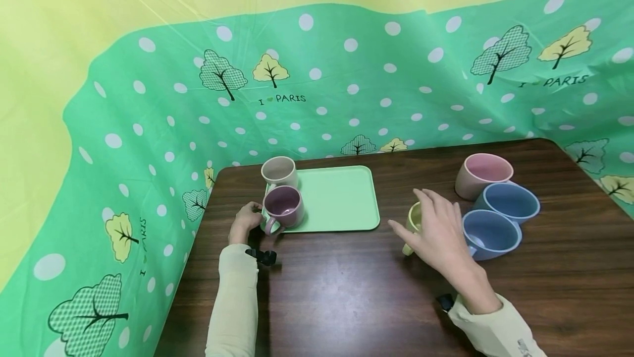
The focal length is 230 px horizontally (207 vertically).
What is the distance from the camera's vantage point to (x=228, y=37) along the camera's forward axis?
1.426 ft

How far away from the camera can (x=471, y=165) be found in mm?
509

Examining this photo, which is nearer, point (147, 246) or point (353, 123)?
point (147, 246)

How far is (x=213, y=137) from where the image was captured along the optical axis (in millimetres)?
675

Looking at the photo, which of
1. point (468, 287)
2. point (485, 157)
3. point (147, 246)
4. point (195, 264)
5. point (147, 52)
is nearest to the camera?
point (468, 287)

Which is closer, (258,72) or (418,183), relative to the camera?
(258,72)

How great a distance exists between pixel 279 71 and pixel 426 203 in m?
0.41

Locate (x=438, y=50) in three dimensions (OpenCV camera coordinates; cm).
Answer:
(22.4, -24.6, 39.9)

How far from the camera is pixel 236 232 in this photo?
0.49 m

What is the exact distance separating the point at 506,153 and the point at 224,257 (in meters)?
0.78

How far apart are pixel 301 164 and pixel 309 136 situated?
0.12 meters

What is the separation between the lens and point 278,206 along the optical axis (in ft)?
1.84

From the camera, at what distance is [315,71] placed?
486 millimetres

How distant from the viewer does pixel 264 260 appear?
473 millimetres

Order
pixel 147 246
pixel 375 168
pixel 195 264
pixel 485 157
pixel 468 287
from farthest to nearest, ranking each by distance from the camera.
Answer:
1. pixel 375 168
2. pixel 195 264
3. pixel 485 157
4. pixel 147 246
5. pixel 468 287

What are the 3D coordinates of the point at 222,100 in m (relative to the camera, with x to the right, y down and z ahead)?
(-0.210, -0.212, 0.561)

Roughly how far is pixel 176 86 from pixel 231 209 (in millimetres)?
367

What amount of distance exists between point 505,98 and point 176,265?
87.0 centimetres

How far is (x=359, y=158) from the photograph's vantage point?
2.355 feet

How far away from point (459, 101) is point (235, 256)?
1.931 ft

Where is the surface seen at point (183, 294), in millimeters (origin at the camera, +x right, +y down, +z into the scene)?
(-290, 297, 535)

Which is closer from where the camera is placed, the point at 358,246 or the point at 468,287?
the point at 468,287

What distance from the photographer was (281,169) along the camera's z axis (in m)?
0.61
